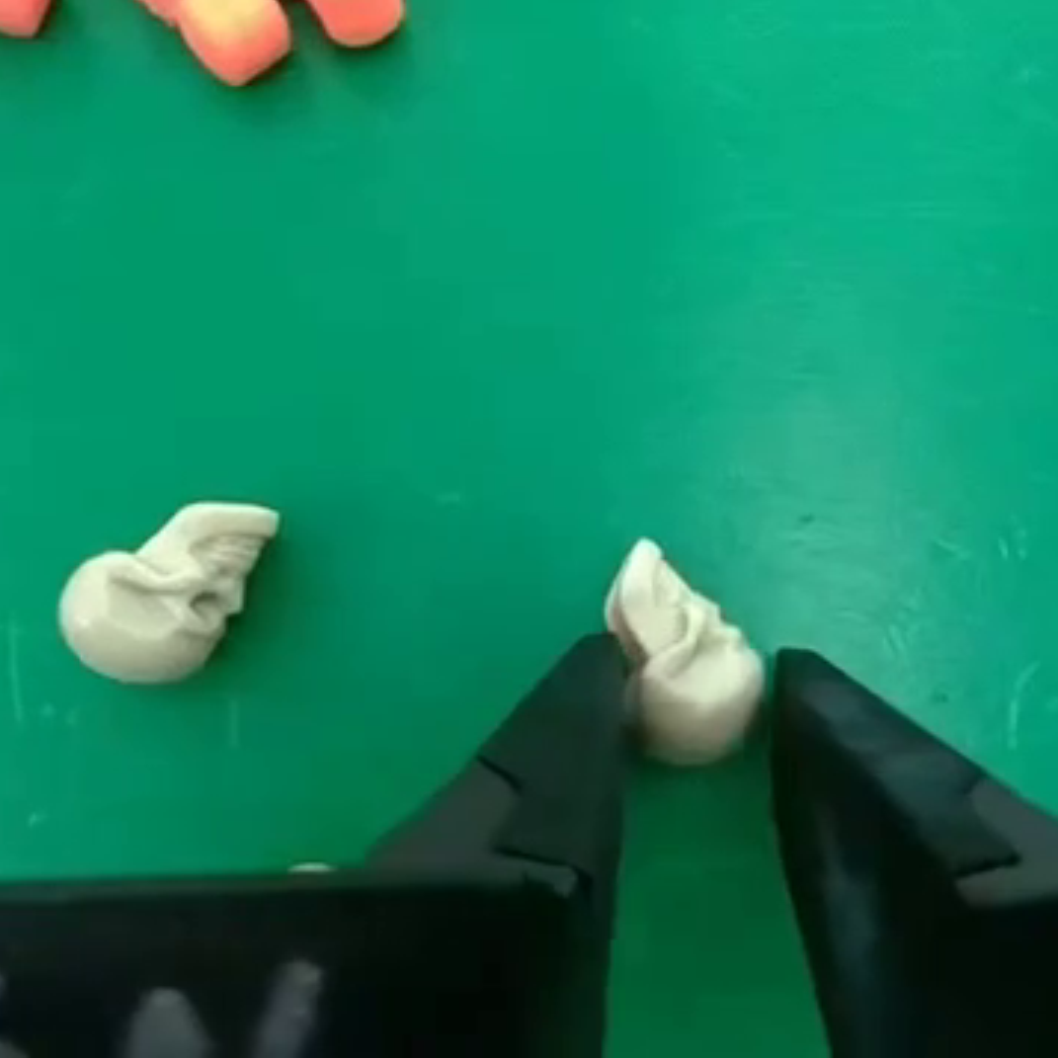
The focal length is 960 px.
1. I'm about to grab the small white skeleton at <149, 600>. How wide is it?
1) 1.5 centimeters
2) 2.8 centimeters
1
